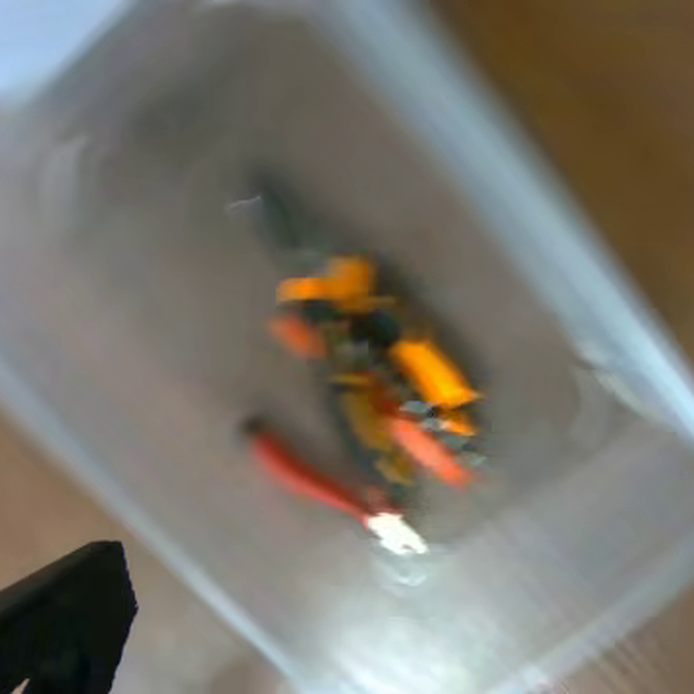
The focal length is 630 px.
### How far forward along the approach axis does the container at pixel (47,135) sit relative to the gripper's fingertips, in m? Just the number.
0.231

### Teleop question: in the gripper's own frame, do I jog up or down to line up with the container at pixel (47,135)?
up

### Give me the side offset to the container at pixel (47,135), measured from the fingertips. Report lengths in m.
left by 0.178

